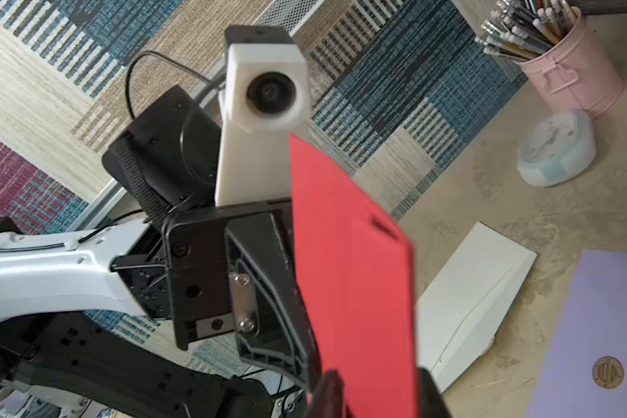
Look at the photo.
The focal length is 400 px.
Operator: To blur out the round gold sticker @ (607, 368) for privacy, which half of the image can stay sharp, left or right? Answer in JSON.
Robot: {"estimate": "left"}
Operator: If the robot was trying to centre the round gold sticker @ (607, 368), did its aim overshoot to the left? Answer in JSON.
Robot: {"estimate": "yes"}
